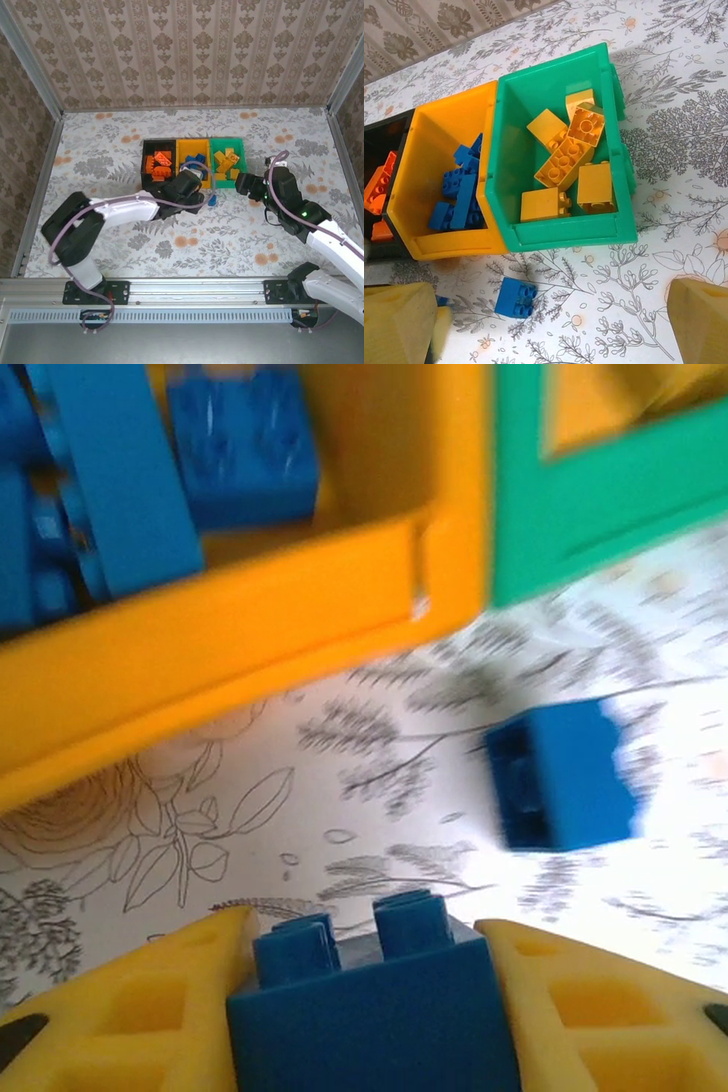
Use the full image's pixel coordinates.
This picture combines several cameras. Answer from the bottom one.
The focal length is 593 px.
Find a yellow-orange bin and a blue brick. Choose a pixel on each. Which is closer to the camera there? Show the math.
Yellow-orange bin: at (147, 690), depth ≈ 10.9 cm
Blue brick: at (367, 1017), depth ≈ 7.0 cm
Depths: 7.0 < 10.9
Answer: blue brick
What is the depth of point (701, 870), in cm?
15.9
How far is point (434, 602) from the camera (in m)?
0.123
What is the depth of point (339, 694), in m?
0.153
